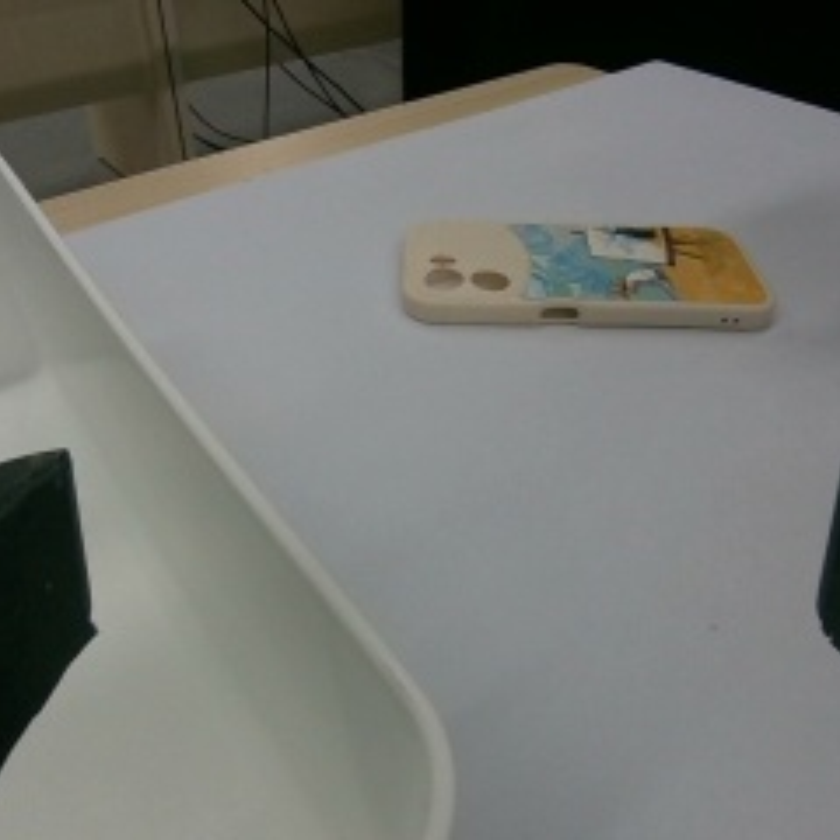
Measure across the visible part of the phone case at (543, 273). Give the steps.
True span ≈ 16.6 cm
Edges: (403, 271), (760, 277)
Span in the image = √((760 - 403)² + (277 - 271)²) = 357 px
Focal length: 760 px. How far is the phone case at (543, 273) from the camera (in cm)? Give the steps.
Distance = focal length × true span / span in the image = 760 × 16.6 / 357 = 35.3 cm
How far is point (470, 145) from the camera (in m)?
0.505
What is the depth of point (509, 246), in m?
0.371
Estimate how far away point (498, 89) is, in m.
0.647
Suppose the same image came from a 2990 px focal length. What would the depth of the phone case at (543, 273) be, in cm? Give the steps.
Distance = focal length × true span / span in the image = 2990 × 16.6 / 357 = 139.0 cm
